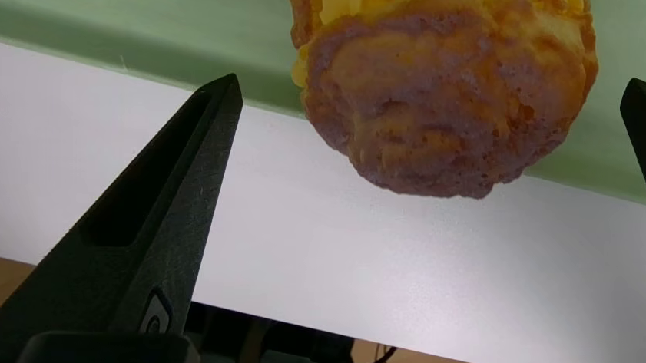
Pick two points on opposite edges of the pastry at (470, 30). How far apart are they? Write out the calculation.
True span ≈ 7.1 cm
Edges: (291, 35), (593, 27)
Span in the image = √((593 - 291)² + (35 - 27)²) = 302 px
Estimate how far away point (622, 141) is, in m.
0.17
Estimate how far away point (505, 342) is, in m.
0.24
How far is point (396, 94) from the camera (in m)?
0.10
